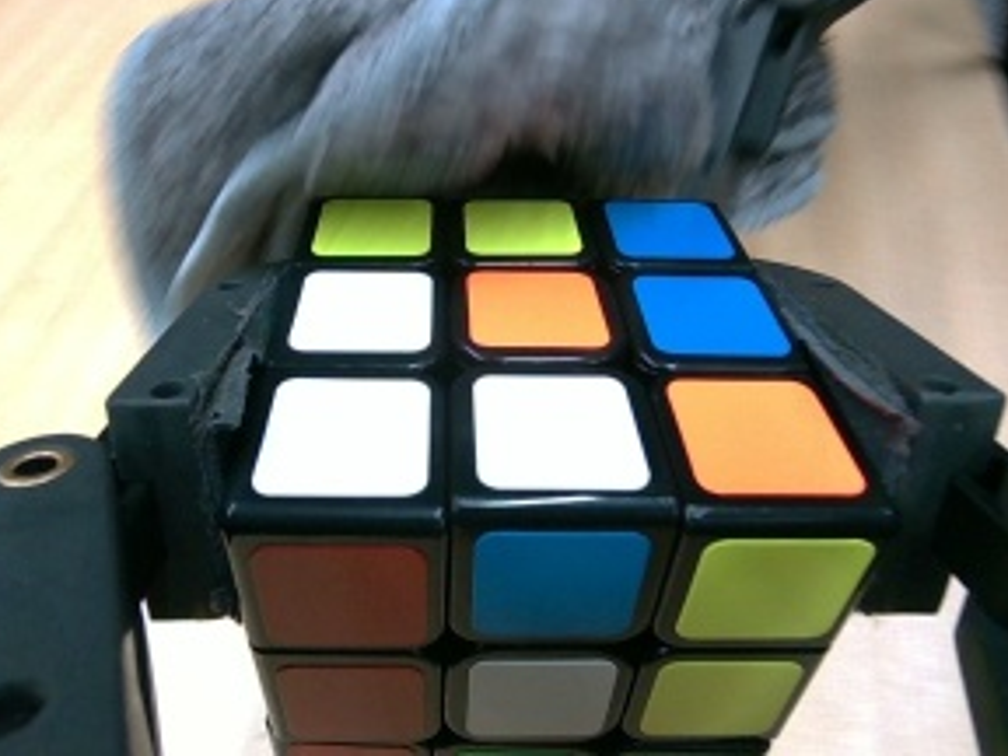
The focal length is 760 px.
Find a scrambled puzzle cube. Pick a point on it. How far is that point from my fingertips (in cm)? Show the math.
Where the fingertips would meet: pixel (536, 349), depth ≈ 11.2 cm
Scrambled puzzle cube: pixel (523, 425), depth ≈ 7.3 cm
Ahead = object depth − fingertip depth = 7.3 − 11.2 = -3.9 cm
Right of the fingertips ≈ -0.5 cm
Down from the fingertips ≈ 0.7 cm
Total distance = √(ahead² + right² + down²) = √((-3.9)² + (-0.5)² + 0.7²) = 4.0 cm
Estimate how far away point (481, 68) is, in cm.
10.8
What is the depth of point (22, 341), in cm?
28.5
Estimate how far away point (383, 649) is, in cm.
7.5
